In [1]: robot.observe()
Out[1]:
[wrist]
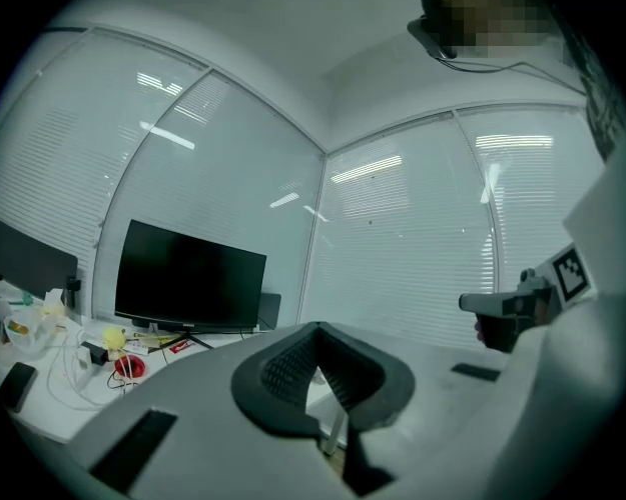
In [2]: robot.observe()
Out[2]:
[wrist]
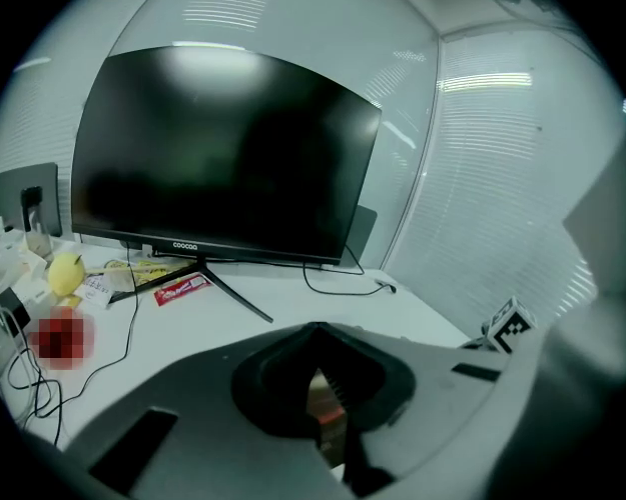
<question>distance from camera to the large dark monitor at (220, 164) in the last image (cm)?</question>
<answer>19.4</answer>
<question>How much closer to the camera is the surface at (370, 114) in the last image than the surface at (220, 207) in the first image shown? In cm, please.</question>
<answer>51.2</answer>
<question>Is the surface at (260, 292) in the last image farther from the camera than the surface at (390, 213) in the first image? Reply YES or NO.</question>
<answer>NO</answer>
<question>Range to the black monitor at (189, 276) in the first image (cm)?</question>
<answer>50.2</answer>
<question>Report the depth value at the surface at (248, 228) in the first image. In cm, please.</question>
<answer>87.3</answer>
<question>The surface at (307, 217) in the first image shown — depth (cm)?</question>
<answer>123.2</answer>
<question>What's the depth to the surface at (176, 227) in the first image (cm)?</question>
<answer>58.8</answer>
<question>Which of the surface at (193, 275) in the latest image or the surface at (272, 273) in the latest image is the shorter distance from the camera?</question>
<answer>surface at (193, 275) in the latest image</answer>
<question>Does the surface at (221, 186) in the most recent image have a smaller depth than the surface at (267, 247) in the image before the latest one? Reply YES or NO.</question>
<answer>YES</answer>
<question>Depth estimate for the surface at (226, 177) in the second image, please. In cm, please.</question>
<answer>20.5</answer>
